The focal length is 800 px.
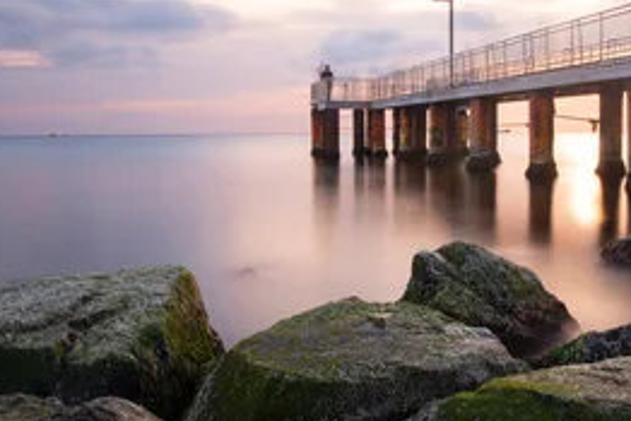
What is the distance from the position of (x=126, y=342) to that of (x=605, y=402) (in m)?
3.42

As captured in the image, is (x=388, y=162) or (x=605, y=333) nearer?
(x=605, y=333)

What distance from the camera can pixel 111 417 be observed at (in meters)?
4.11

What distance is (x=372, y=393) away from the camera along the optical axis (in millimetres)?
3968

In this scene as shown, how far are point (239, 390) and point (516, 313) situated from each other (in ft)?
13.8

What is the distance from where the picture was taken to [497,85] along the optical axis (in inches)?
1195

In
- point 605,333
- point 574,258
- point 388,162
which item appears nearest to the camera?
point 605,333

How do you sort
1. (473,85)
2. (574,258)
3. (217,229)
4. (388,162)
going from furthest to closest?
(388,162)
(473,85)
(217,229)
(574,258)

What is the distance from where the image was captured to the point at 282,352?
4389mm

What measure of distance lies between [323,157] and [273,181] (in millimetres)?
11837

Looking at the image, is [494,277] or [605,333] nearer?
[605,333]

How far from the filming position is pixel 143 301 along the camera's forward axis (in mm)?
6160

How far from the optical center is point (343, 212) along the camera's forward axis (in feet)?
80.6

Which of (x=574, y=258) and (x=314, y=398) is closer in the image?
(x=314, y=398)

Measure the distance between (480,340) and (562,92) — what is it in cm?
2713

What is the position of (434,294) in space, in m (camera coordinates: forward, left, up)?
(7.09, -1.07, -0.75)

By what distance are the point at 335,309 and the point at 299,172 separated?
137ft

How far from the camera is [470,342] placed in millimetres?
4694

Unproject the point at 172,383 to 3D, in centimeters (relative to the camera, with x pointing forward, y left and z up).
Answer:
(578, 97, -120)

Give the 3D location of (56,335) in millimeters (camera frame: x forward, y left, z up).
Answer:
(5628, 1678, -827)

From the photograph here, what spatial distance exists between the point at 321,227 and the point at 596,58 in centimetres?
993

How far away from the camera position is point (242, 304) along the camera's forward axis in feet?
40.5

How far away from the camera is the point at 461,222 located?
67.1 feet
